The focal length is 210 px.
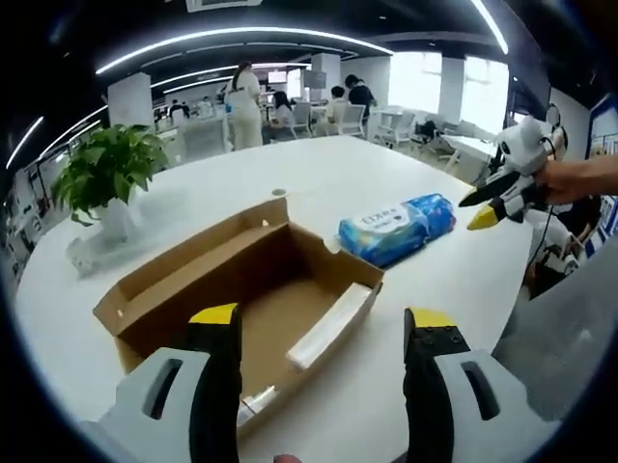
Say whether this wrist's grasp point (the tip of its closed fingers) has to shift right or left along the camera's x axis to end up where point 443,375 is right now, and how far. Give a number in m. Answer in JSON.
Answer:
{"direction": "right", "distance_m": 0.047}

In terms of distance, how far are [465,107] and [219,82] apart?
6941 mm

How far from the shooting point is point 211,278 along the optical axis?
0.711ft

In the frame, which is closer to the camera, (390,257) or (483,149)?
(390,257)

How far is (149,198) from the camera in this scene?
1.850ft

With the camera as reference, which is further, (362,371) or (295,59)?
(295,59)

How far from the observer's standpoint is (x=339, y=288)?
278 mm

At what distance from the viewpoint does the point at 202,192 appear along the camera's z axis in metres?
0.577

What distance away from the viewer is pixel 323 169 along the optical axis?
0.711 meters

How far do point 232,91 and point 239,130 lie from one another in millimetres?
564

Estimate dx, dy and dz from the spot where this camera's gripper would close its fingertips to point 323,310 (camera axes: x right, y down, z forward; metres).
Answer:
(0.010, 0.069, 0.144)

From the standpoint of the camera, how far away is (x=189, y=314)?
200mm

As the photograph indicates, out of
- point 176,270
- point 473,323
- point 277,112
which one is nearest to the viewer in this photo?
point 473,323

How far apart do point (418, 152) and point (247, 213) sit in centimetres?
411.8

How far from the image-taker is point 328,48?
449.4cm

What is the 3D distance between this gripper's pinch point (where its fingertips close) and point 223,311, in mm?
57

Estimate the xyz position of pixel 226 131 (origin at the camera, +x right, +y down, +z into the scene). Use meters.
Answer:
(-0.820, -0.829, 1.579)

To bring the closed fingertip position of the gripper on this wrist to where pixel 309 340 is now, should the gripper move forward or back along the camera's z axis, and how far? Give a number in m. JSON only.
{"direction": "forward", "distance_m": 0.051}

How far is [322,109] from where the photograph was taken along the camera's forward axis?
3.142 m

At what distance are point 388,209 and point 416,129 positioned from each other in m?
4.566

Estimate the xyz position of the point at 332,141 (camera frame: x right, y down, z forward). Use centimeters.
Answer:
(8.3, -46.2, 108.1)

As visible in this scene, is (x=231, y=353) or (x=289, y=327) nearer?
(x=231, y=353)

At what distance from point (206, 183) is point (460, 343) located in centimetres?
75.2

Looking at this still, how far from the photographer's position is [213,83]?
4.702 m

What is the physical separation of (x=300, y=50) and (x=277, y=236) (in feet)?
22.589

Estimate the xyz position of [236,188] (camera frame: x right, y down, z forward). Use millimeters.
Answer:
(-250, -108, 588)

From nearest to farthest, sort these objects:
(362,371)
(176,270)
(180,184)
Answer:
1. (362,371)
2. (176,270)
3. (180,184)
